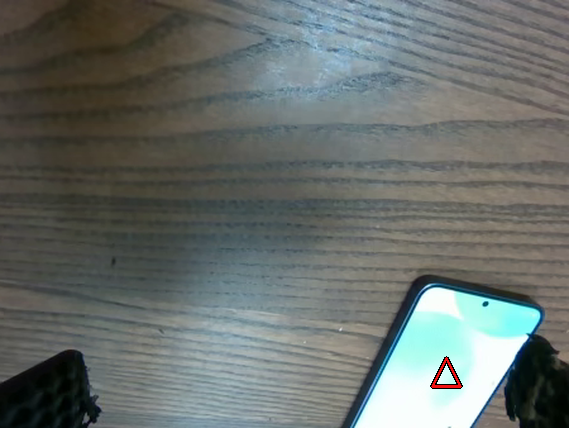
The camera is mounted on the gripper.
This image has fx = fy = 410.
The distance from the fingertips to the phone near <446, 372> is 16.2cm.
